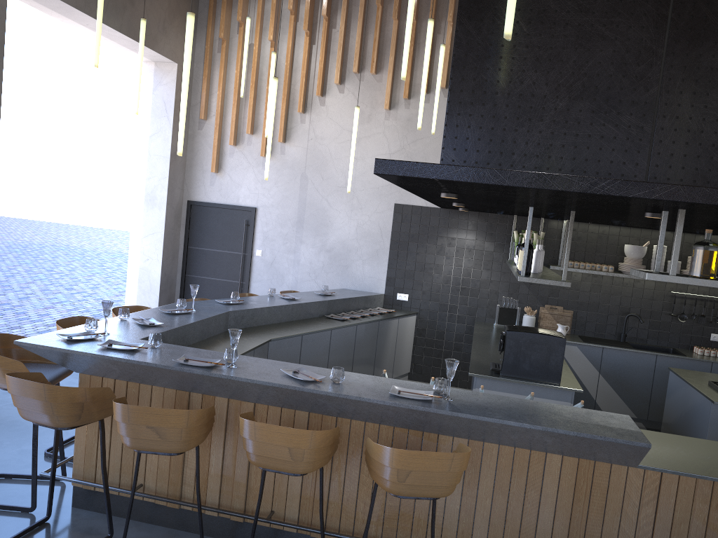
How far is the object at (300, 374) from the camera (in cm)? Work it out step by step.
Edges: (281, 368), (322, 381)
Actual span ≈ 25.3 cm
Span in the image = √((322 - 281)² + (381 - 368)²) = 43 px
Focal length ≈ 620 px
Distance = focal length × actual span / span in the image = 620 × 25.3 / 43 = 364.8 cm
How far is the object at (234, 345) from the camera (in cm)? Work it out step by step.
Edges: (235, 328), (235, 367)
Actual span ≈ 23.6 cm
Span in the image = 367 - 328 = 39 px
Distance = focal length × actual span / span in the image = 620 × 23.6 / 39 = 375.2 cm
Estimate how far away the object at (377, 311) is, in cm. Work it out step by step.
Edges: (367, 311), (389, 309)
Actual span ≈ 27.3 cm
Span in the image = √((389 - 367)² + (311 - 309)²) = 22 px
Distance = focal length × actual span / span in the image = 620 × 27.3 / 22 = 769.4 cm
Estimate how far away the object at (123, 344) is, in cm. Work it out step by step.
Edges: (101, 342), (146, 348)
Actual span ≈ 28.8 cm
Span in the image = √((146 - 101)² + (348 - 342)²) = 45 px
Distance = focal length × actual span / span in the image = 620 × 28.8 / 45 = 396.8 cm
